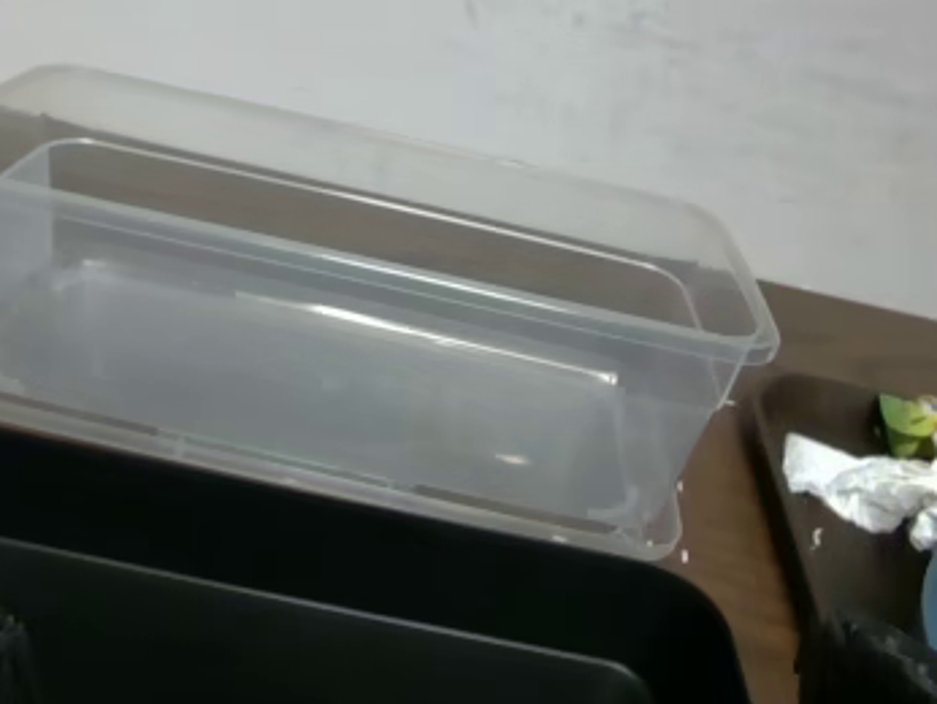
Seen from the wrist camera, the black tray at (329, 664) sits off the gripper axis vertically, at 0.142 m down.
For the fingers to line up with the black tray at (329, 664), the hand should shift 0.027 m to the left.
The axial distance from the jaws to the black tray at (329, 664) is 0.136 m.
